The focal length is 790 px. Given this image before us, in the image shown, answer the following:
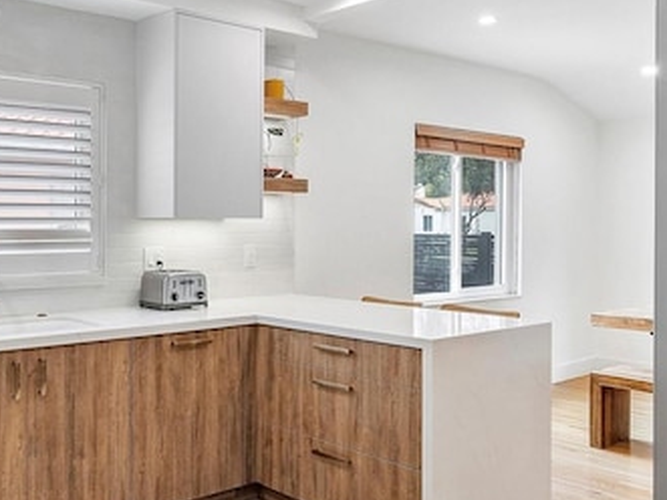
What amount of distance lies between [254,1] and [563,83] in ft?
10.4

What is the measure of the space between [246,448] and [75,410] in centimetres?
89

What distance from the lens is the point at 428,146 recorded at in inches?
214

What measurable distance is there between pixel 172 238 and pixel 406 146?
188cm

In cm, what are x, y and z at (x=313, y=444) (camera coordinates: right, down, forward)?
(-9, 80, 330)

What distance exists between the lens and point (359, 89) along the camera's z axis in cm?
483

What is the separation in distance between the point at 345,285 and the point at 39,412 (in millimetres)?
2347

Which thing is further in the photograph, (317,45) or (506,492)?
(317,45)

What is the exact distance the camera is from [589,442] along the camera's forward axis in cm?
479

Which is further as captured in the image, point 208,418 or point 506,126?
point 506,126

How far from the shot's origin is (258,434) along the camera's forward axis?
3518mm

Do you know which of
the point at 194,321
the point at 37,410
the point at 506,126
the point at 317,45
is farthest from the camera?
the point at 506,126

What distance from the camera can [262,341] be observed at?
3517 mm

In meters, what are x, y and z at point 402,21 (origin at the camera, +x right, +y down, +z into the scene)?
(0.37, -1.28, 4.48)

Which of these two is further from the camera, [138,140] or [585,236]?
[585,236]

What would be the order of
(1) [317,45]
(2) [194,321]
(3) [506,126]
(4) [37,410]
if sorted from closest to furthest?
(4) [37,410] → (2) [194,321] → (1) [317,45] → (3) [506,126]

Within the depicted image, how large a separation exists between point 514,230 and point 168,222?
317cm

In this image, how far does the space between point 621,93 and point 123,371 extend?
4714mm

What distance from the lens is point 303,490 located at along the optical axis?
11.0ft

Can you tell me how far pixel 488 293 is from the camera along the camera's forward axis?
604 cm

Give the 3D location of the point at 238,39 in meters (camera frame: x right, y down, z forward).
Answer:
(-0.47, -1.04, 3.85)

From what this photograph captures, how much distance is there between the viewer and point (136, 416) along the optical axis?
3.10 meters

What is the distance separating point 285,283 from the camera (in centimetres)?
441
